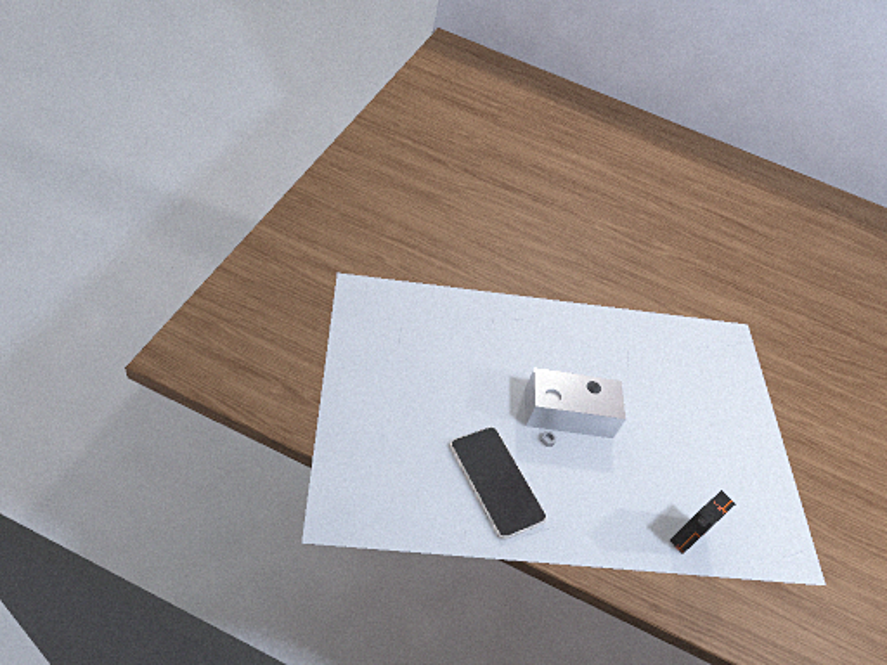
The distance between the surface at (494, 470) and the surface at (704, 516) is 27.2 cm.
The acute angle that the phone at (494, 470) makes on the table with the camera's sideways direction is 64°.
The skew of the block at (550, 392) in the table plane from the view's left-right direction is 3°.
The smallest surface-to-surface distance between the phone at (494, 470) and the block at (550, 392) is 4.6 cm.
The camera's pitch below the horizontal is 51°.
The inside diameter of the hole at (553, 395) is 2.4 cm.
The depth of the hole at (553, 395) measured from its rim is 0.5 cm.
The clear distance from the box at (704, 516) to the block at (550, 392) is 15.3 cm.
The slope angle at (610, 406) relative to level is 0°.
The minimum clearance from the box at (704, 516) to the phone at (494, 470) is 17.0 cm.
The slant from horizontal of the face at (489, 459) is 0°.
